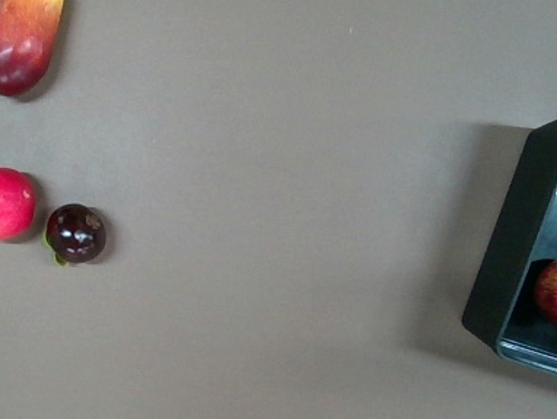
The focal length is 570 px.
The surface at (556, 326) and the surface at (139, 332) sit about 45.3 centimetres from each other.
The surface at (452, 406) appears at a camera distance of 63.0 centimetres.
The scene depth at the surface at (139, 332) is 59.6 centimetres.
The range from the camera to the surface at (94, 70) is 59.2 centimetres.
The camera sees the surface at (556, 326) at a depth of 64.0 centimetres.
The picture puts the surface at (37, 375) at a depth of 58.5 centimetres.
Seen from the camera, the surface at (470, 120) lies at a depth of 63.1 centimetres.
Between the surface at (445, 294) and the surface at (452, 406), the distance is 12.6 centimetres.
